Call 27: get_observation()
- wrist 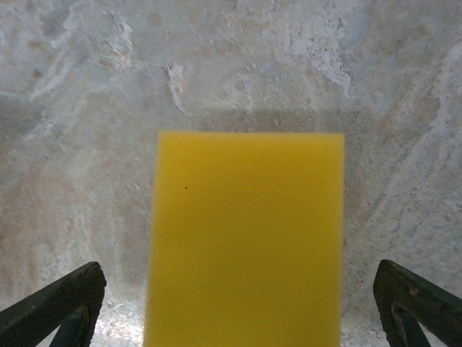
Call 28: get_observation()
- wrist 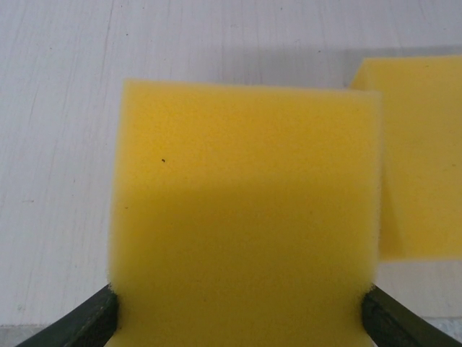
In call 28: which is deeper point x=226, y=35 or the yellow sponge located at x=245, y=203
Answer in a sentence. Point x=226, y=35 is further.
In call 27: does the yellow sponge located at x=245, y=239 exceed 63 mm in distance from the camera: yes
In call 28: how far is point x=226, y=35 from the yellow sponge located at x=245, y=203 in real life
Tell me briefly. Approximately 128 mm.
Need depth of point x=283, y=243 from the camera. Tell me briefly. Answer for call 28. 70 mm from the camera.
